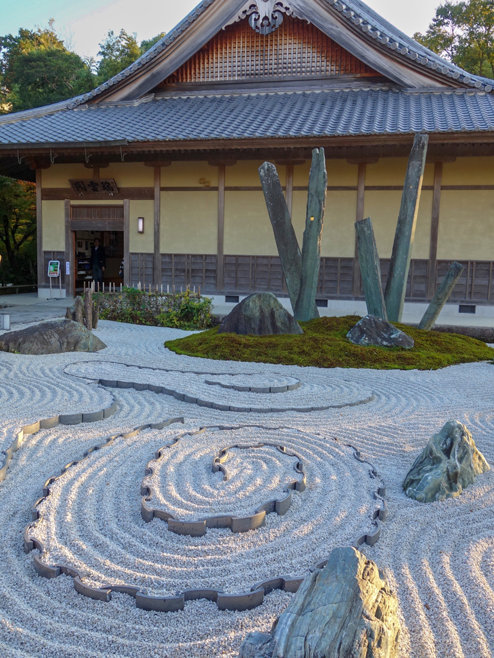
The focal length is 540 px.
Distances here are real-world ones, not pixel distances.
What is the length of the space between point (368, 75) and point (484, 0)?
42.8 feet

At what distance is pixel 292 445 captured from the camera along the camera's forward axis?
4312mm

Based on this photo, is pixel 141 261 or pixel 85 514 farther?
pixel 141 261

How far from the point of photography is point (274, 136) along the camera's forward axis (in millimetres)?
11000

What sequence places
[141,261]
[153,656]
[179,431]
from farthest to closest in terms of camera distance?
[141,261] → [179,431] → [153,656]

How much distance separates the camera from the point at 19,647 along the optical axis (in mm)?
2066

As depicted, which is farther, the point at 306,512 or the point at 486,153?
the point at 486,153

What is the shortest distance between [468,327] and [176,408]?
7.12 m

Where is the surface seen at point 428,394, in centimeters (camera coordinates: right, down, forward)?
(205, 74, 614)

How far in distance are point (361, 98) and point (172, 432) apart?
36.1 ft

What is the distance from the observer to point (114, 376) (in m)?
6.45

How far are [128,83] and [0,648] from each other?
1462 centimetres

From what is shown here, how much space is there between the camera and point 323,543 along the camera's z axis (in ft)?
9.24

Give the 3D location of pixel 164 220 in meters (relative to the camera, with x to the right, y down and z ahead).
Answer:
(-2.02, -2.69, 13.42)

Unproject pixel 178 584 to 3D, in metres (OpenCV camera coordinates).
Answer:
(-0.31, 1.16, 2.46)

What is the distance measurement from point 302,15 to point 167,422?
11.8 meters

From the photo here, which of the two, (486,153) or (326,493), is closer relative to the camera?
(326,493)

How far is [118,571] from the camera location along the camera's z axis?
8.36 ft

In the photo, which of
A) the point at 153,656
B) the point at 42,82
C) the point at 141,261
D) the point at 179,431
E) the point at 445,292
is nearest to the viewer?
the point at 153,656

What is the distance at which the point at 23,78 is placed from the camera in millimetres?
21266

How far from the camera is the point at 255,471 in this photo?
3.76 meters

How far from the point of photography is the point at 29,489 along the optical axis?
3.45 metres

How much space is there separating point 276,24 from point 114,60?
13.0 meters
